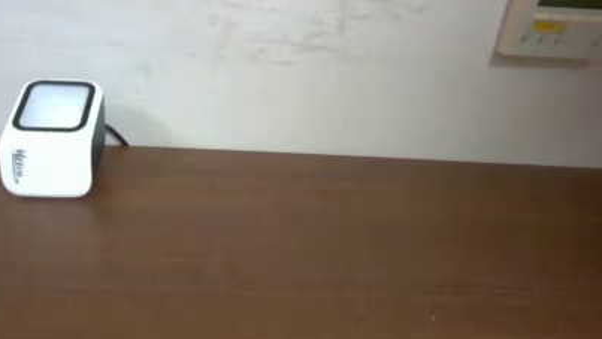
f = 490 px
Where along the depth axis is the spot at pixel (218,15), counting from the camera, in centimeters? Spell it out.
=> Fifty-six centimetres
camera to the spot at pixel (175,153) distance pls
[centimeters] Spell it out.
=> Sixty centimetres
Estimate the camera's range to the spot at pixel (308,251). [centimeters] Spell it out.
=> Forty-four centimetres
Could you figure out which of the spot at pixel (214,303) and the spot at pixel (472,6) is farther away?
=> The spot at pixel (472,6)
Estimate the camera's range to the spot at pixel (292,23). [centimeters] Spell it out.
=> Fifty-seven centimetres
